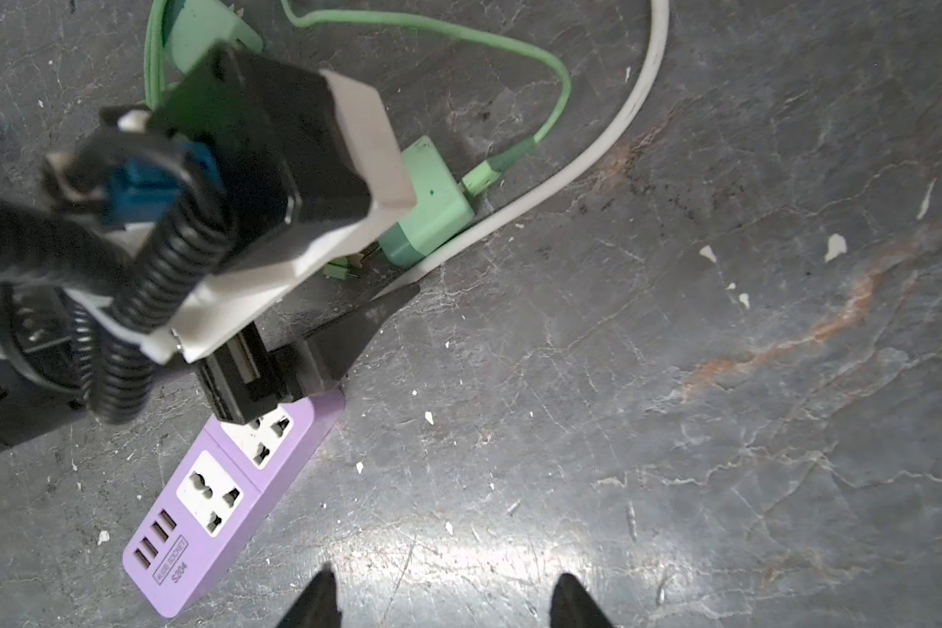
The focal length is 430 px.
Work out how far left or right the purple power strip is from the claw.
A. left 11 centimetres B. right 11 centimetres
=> A. left 11 centimetres
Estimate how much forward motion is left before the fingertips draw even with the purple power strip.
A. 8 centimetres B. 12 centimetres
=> B. 12 centimetres
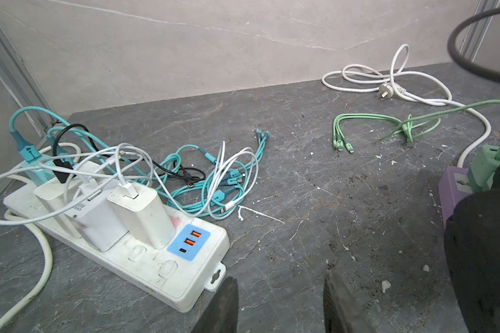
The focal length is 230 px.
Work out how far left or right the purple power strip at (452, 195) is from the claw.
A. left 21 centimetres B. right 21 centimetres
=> B. right 21 centimetres
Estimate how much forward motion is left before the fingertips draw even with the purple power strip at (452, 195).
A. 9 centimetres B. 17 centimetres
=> B. 17 centimetres
